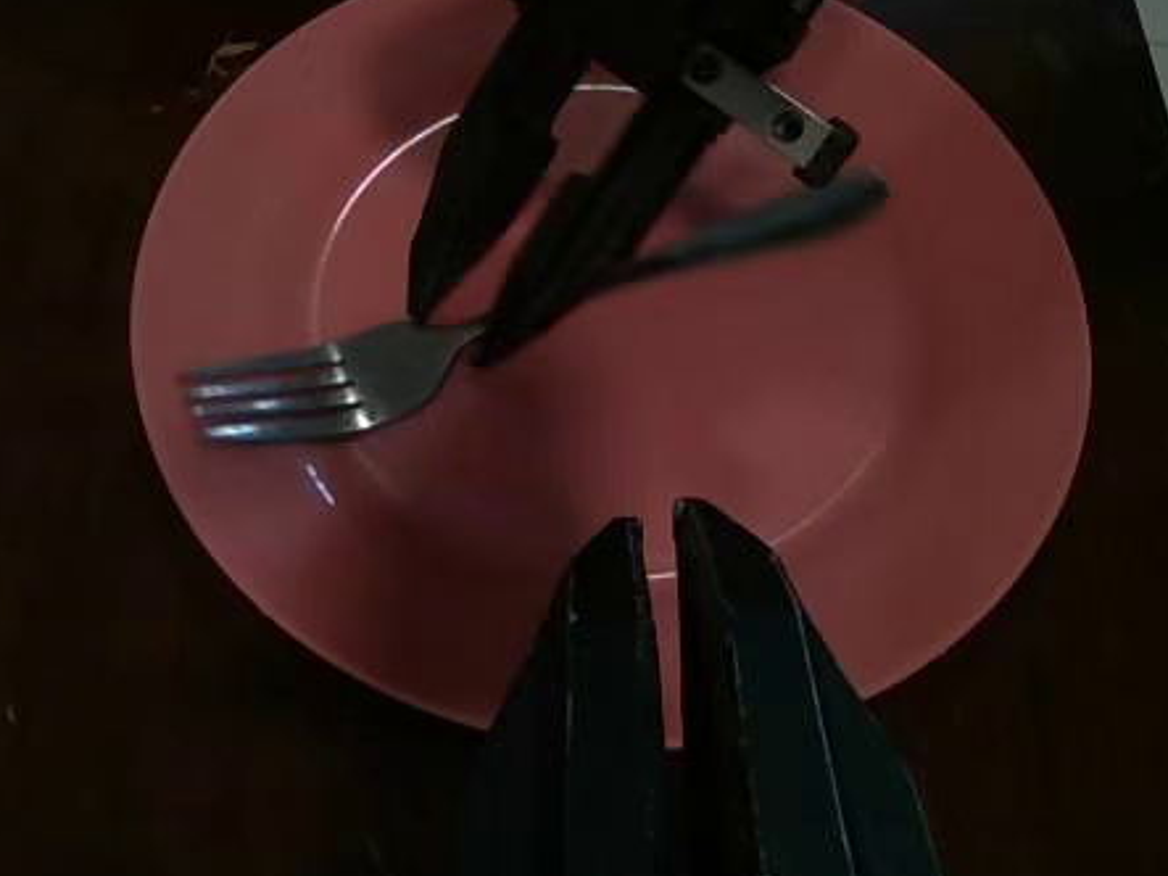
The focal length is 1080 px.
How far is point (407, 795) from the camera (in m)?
0.206
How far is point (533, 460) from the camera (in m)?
0.236
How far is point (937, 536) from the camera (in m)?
0.221
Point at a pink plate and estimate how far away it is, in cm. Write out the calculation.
Position in the image: (874, 389)
Edge pixels: (132, 311), (1086, 408)
Span in the image = √((1086 − 132)² + (408 − 311)²) = 959 px
True span ≈ 20.4 cm
Depth = focal length × true span / span in the image = 1080 × 20.4 / 959 = 23.0 cm
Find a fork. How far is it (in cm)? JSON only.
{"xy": [341, 389], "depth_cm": 23.4}
